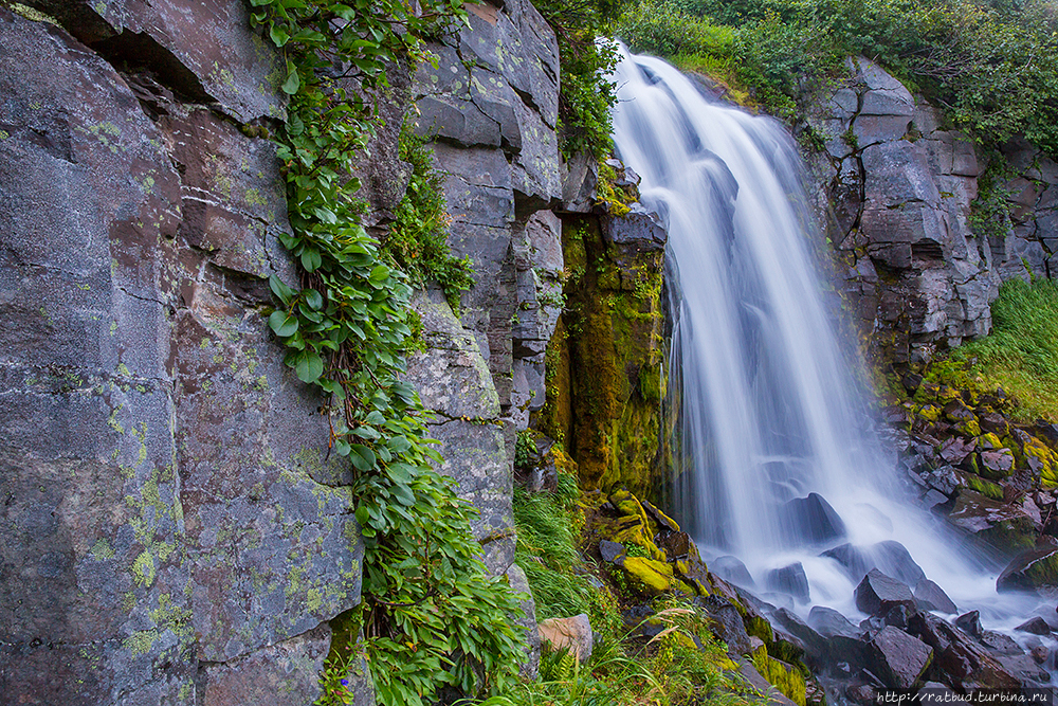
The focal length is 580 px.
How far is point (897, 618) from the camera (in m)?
6.711
